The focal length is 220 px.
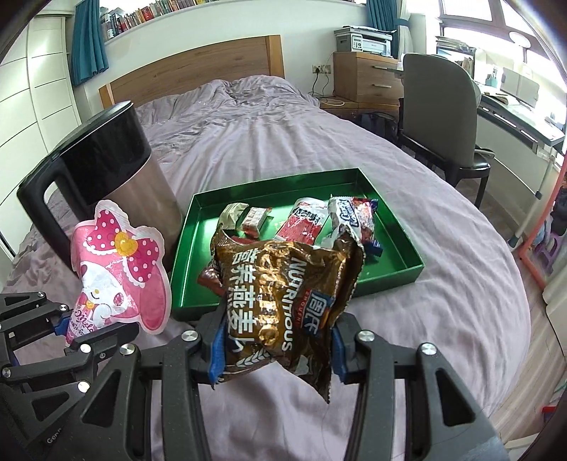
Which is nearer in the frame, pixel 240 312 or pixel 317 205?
pixel 240 312

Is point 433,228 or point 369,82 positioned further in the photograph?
point 369,82

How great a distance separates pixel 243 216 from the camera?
13.46 inches

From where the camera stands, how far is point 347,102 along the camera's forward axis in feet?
4.437

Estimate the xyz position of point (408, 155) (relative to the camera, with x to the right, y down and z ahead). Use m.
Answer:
(0.316, -0.198, 0.432)

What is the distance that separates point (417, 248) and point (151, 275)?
301mm

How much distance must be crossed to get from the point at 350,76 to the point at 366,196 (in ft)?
5.083

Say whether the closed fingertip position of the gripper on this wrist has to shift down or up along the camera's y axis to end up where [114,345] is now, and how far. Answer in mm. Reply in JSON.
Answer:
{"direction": "down", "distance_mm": 29}

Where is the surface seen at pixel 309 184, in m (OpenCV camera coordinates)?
(0.057, -0.092, 0.370)

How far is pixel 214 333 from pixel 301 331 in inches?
1.50

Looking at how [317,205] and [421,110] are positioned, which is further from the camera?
[421,110]

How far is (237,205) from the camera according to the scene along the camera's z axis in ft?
1.114

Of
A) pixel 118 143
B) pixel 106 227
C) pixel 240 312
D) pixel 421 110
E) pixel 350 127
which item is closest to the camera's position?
pixel 240 312

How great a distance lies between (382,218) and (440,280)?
127 millimetres

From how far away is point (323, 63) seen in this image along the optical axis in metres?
1.393

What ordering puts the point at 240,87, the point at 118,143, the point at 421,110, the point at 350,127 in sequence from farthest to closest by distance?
1. the point at 240,87
2. the point at 421,110
3. the point at 350,127
4. the point at 118,143

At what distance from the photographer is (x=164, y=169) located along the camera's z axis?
491 millimetres

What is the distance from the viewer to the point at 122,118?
0.526 ft

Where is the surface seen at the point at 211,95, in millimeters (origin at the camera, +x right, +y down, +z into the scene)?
(-380, -816, 1023)

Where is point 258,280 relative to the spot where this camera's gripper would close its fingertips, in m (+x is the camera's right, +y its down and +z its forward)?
(-0.009, -0.018, -0.035)

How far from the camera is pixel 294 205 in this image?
0.345 metres

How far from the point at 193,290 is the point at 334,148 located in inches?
16.53

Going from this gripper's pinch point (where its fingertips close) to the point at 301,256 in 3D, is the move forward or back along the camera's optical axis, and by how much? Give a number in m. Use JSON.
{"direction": "back", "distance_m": 0.029}

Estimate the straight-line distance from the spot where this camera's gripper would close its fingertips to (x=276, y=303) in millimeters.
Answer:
37

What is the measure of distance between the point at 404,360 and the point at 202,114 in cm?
109.1

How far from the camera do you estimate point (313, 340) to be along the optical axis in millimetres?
90

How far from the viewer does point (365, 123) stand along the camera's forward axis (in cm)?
129.3
